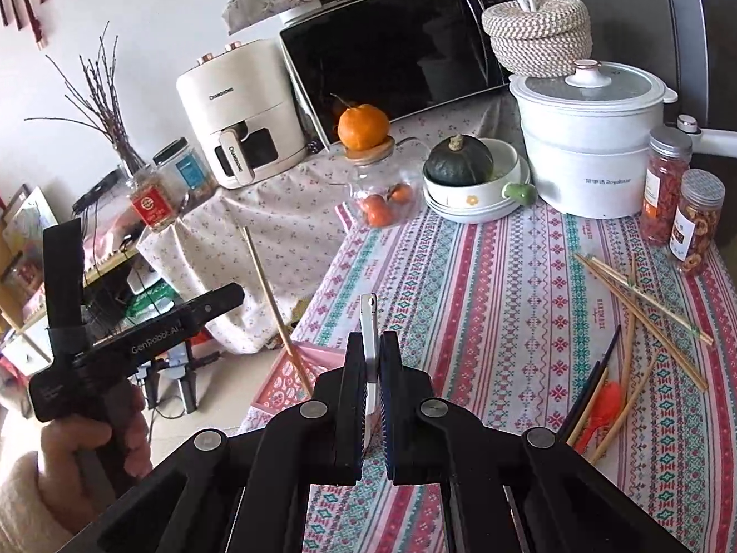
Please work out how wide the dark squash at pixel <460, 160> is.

3.9 inches

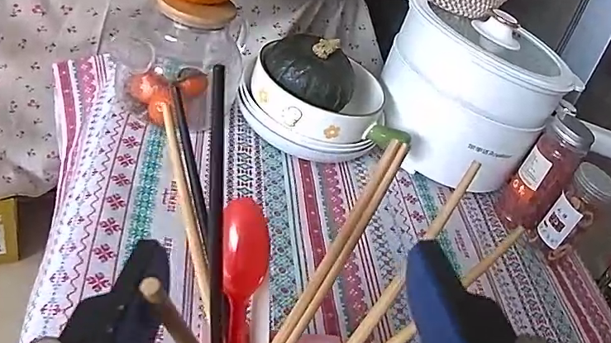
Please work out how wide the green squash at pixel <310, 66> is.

3.9 inches

